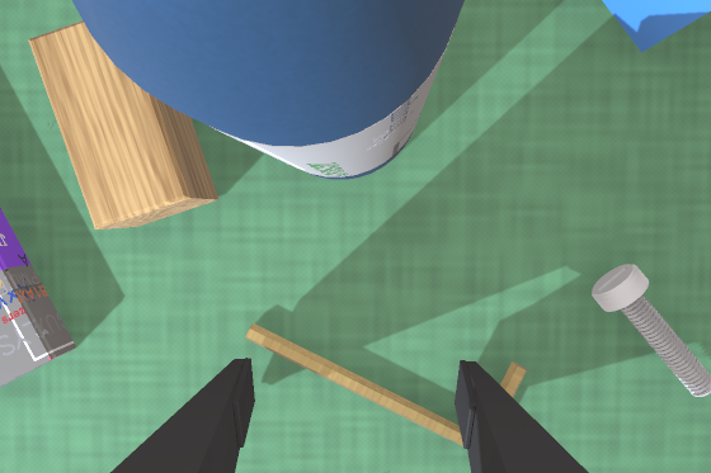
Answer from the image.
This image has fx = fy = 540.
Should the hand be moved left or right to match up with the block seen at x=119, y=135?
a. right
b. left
b. left
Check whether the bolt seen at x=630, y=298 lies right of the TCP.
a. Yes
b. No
a. Yes
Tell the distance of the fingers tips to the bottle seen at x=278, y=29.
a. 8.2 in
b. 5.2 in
b. 5.2 in
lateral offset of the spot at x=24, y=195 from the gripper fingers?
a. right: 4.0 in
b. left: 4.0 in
b. left: 4.0 in
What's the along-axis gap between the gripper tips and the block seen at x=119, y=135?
0.4 in.
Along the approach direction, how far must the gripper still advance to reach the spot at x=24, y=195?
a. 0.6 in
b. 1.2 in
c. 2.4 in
b. 1.2 in
